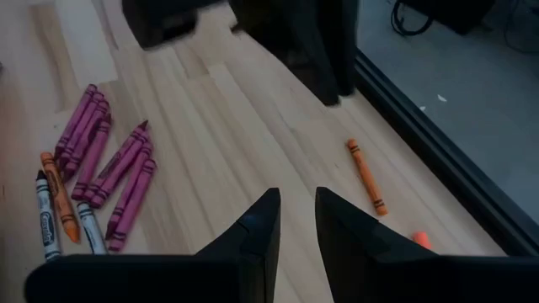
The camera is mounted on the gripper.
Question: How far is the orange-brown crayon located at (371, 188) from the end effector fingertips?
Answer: 17.4 centimetres

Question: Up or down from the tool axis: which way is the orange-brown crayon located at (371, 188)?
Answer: down

